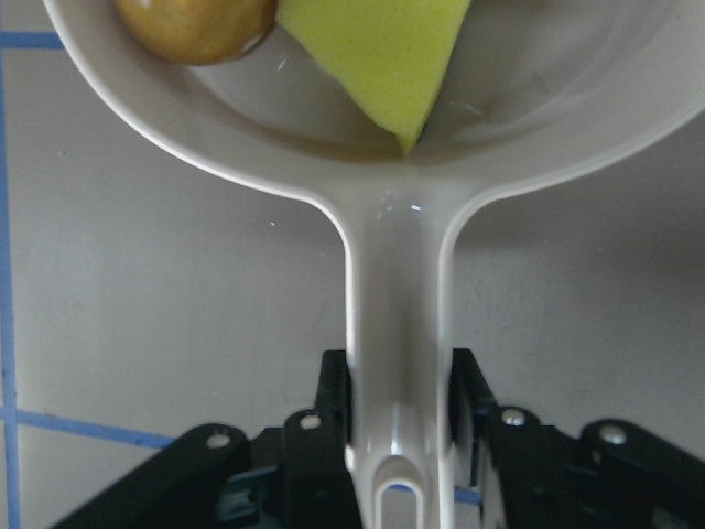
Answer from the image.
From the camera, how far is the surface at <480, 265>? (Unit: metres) 0.276 m
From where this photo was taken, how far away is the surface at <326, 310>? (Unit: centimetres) 29.3 cm
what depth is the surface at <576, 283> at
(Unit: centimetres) 27.0 cm
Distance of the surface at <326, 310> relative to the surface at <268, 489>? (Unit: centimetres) 19.2 cm
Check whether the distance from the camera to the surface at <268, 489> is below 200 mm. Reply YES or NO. YES
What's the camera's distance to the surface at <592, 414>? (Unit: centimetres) 27.7 cm
